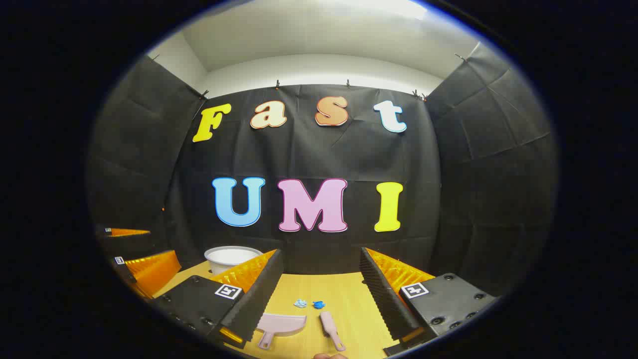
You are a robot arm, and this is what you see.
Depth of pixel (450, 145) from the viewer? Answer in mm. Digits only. 683
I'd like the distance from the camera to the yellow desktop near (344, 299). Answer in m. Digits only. 0.487
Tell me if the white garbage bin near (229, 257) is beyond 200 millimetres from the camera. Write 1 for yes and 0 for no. 1
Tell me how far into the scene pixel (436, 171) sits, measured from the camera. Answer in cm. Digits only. 75.8
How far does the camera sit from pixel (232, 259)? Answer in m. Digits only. 0.476
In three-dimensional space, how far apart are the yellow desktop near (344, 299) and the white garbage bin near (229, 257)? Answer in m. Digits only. 0.499
